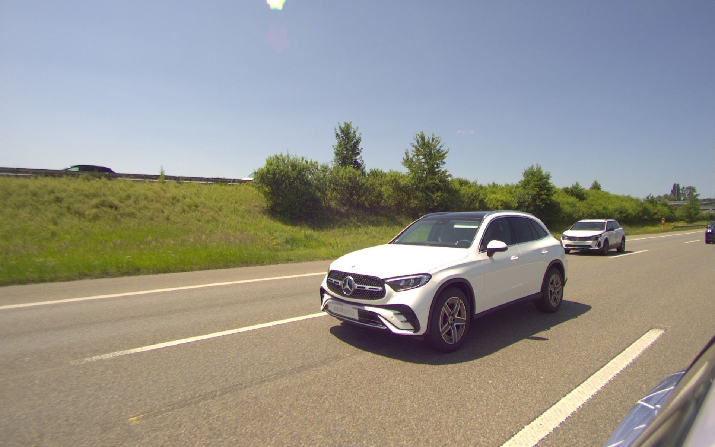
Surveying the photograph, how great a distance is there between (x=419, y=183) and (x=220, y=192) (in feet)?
54.2

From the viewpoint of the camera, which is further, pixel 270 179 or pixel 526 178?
pixel 526 178

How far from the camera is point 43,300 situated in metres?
6.94

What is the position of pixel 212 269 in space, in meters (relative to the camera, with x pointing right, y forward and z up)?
(-4.46, 11.74, -1.53)

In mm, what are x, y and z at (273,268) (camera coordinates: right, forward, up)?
(-2477, 11570, -1494)

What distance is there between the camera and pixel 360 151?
3129cm

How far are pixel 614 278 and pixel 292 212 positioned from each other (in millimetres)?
18424

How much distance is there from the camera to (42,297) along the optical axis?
7.19 metres

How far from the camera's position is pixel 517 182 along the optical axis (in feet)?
171

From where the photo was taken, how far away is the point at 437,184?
32.7 metres

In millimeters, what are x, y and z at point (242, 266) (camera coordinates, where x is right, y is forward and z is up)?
(-3710, 12425, -1517)

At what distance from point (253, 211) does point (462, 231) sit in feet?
63.5

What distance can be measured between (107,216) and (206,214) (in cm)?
472

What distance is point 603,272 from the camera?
35.2 ft

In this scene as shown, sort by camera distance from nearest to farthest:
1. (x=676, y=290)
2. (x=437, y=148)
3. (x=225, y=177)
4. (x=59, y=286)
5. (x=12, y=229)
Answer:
(x=676, y=290) < (x=59, y=286) < (x=12, y=229) < (x=225, y=177) < (x=437, y=148)

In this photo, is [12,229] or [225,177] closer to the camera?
[12,229]

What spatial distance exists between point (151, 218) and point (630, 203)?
282 ft

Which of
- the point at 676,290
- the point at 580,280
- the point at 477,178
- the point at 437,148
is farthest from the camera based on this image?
the point at 477,178

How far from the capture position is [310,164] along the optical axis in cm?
2604

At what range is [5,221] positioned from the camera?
14467 mm

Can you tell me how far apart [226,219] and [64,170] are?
9219 millimetres

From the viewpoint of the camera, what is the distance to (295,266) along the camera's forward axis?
12193 millimetres

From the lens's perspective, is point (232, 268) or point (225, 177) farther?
point (225, 177)
